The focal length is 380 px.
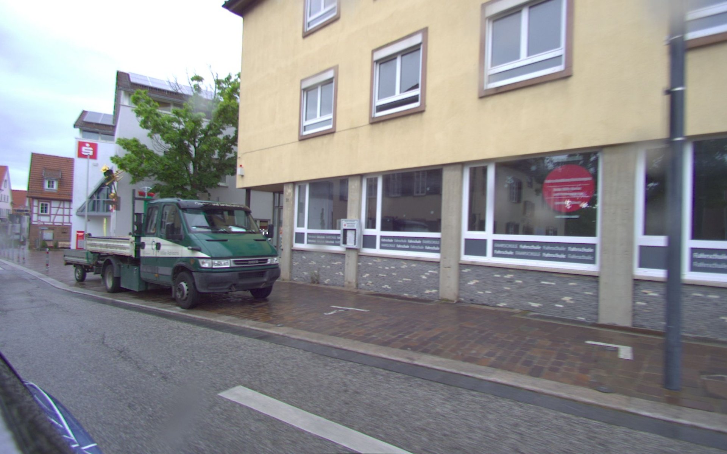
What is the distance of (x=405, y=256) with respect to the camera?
9197 millimetres

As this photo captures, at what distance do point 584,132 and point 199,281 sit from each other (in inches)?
290

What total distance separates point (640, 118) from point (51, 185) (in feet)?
183

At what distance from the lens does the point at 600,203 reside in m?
6.46

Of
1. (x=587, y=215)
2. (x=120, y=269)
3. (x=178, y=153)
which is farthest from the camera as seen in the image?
(x=178, y=153)

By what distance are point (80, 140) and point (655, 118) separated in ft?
115

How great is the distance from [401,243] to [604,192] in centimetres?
441

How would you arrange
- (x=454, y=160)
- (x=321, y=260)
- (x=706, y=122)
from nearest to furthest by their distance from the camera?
(x=706, y=122)
(x=454, y=160)
(x=321, y=260)

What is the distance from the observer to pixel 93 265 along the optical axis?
10586mm

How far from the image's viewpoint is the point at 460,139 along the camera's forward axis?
26.7 ft

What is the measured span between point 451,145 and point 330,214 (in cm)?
649

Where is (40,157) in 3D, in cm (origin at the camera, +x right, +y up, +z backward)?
(-3727, 780, -4435)

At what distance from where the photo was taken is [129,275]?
29.5 ft

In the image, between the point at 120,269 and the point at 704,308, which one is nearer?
the point at 704,308

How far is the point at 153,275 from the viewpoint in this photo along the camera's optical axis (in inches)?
320

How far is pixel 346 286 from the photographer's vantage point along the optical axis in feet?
34.5

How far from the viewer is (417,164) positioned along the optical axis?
29.2 ft

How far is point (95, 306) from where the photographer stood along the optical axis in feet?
26.7

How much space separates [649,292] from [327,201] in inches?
385

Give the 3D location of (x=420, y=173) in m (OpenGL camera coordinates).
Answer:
(1.82, 1.49, -10.99)

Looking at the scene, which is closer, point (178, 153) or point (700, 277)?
point (700, 277)

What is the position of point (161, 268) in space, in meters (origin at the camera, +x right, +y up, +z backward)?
(-4.12, -0.87, -7.94)
